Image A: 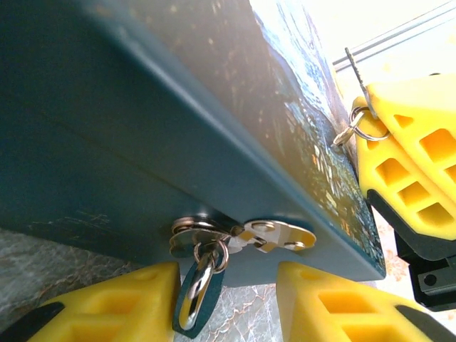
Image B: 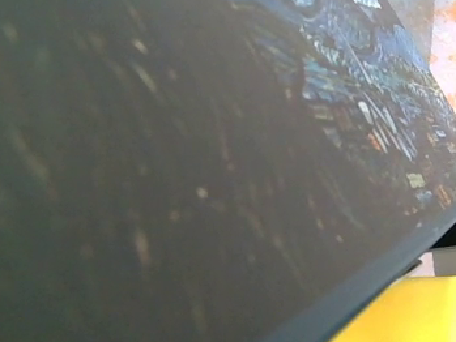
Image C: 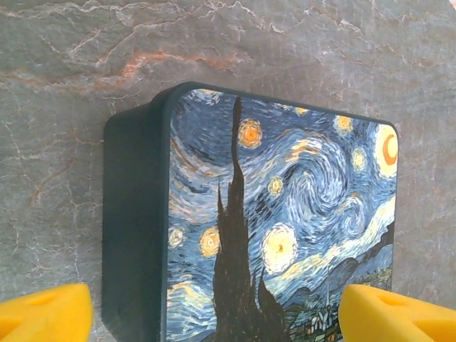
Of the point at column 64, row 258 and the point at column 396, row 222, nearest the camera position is the point at column 64, row 258.
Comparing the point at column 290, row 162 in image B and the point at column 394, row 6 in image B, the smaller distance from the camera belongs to the point at column 290, row 162 in image B.
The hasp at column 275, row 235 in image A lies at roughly 6.5 cm from the camera.
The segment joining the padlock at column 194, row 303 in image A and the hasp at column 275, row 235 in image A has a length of 2.7 cm.
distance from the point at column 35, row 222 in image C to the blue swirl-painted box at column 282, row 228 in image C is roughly 11.8 cm
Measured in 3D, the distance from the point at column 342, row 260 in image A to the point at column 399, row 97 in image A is 6.2 cm.
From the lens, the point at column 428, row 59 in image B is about 67.1 cm away.
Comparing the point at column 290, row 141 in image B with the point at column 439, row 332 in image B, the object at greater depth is the point at column 439, row 332 in image B.
